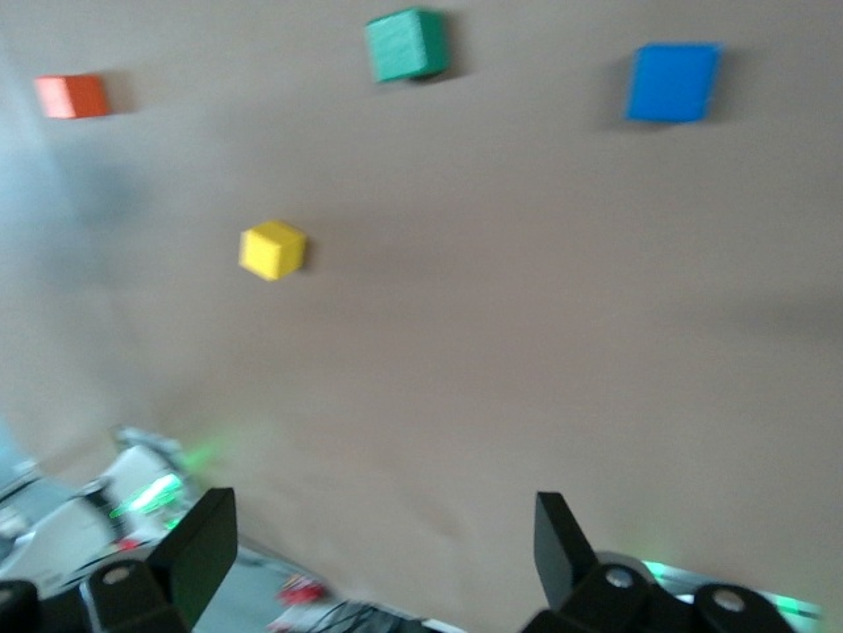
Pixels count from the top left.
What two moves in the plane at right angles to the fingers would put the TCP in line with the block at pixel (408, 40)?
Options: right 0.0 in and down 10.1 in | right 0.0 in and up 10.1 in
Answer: right 0.0 in and up 10.1 in
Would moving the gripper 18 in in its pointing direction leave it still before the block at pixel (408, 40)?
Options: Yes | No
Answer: No
